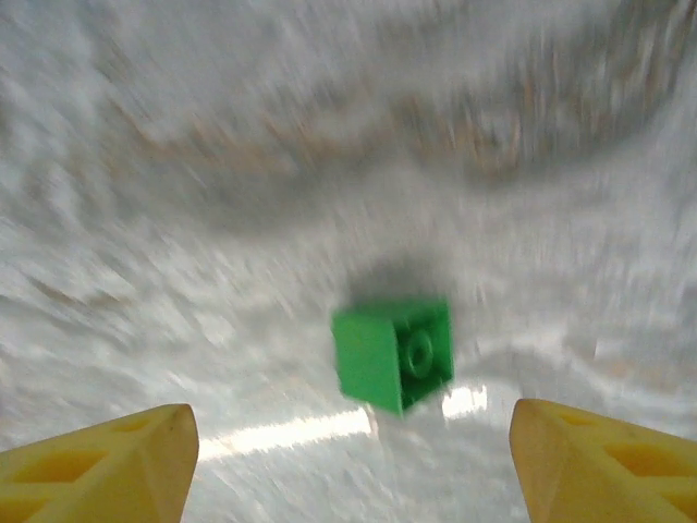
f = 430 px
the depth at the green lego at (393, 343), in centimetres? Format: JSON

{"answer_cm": 13.5}

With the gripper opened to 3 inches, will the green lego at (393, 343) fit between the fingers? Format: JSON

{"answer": true}

